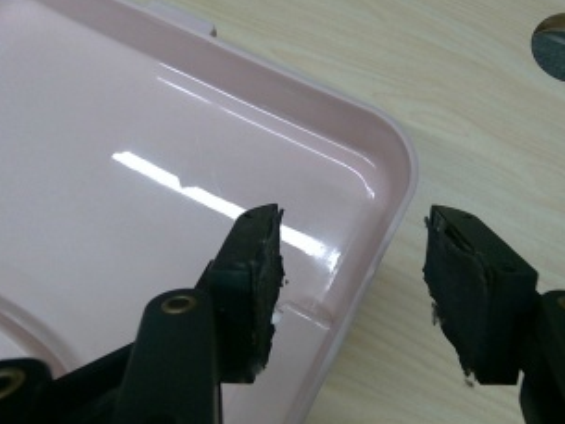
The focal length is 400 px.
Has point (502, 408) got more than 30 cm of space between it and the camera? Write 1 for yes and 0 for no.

0

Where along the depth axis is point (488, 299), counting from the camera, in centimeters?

About 7 cm.

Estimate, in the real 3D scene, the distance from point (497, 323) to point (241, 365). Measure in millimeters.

Looks like 48 mm.

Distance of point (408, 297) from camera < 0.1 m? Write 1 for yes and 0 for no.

0

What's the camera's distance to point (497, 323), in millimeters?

Maybe 70 mm.

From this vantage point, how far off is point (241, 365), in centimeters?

I'd say 8 cm.

